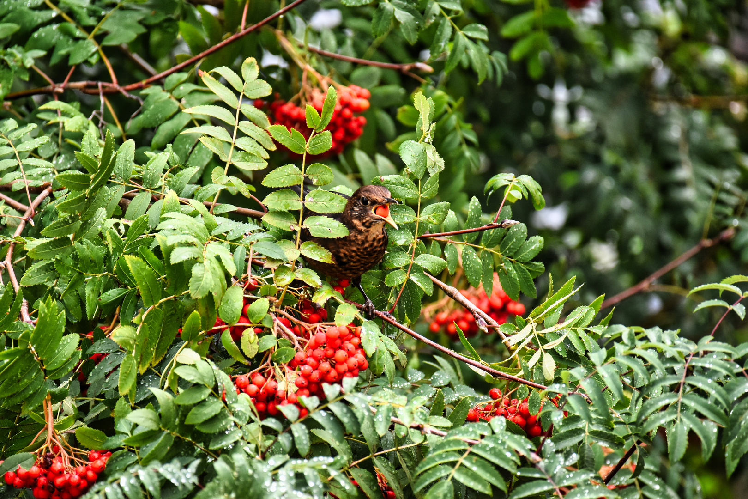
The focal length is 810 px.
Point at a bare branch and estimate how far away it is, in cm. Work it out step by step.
Position in the image: (371, 63)
Endpoints: (298, 43), (433, 70)
Apparent size = sqrt((433 - 298)^2 + (70 - 43)^2) = 138 px
Real size ≈ 18.5 cm
Depth = focal length * real size / apparent size = 810 * 18.5 / 138 = 108.6 cm
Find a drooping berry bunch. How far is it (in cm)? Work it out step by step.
Position in the image: (306, 370)
Endpoints: (252, 400), (360, 340)
Apparent size = sqrt((360 - 252)^2 + (400 - 340)^2) = 124 px
Real size ≈ 11.0 cm
Depth = focal length * real size / apparent size = 810 * 11.0 / 124 = 71.9 cm
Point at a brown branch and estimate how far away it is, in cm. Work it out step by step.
Position in the image: (451, 352)
Endpoints: (346, 300), (547, 388)
Apparent size = sqrt((547 - 346)^2 + (388 - 300)^2) = 219 px
Real size ≈ 21.1 cm
Depth = focal length * real size / apparent size = 810 * 21.1 / 219 = 78.0 cm
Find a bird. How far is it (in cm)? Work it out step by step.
Position in the image: (358, 238)
Endpoints: (342, 278), (376, 185)
Apparent size = sqrt((376 - 342)^2 + (278 - 185)^2) = 99 px
Real size ≈ 10.2 cm
Depth = focal length * real size / apparent size = 810 * 10.2 / 99 = 83.5 cm
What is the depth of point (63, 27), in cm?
101.3
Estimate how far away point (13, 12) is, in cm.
101.1
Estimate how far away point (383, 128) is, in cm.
114.2
